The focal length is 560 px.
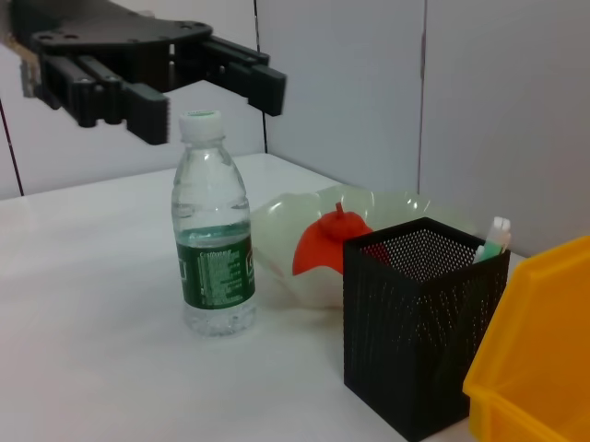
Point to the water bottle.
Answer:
[214, 250]

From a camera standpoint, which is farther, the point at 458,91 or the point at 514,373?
the point at 458,91

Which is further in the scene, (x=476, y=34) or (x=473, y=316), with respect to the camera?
(x=476, y=34)

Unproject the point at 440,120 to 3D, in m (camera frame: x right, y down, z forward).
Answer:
(0.154, -0.113, 0.620)

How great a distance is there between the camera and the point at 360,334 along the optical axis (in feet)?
1.160

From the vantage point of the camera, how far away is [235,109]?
3.115ft

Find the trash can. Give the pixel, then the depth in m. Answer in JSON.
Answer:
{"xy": [544, 369], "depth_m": 0.309}

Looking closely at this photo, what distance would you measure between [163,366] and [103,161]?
1.759ft

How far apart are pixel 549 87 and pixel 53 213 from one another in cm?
60.9

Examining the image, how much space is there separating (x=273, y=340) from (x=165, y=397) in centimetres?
9.5

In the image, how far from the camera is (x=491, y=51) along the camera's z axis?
0.541 metres

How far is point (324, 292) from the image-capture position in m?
0.454

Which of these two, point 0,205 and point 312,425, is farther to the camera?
point 0,205

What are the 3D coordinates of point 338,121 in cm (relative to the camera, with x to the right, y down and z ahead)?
(5.3, -14.3, 78.8)

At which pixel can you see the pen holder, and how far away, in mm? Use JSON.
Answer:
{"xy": [419, 322], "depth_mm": 303}

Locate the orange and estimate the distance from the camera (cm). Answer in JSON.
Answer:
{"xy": [324, 243], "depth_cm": 48.8}

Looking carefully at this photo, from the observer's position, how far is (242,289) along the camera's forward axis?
1.445ft

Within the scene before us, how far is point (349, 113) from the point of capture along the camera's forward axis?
0.762m

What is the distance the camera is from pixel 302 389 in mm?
386

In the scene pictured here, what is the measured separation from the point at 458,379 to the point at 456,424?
34 millimetres

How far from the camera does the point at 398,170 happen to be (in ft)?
2.303
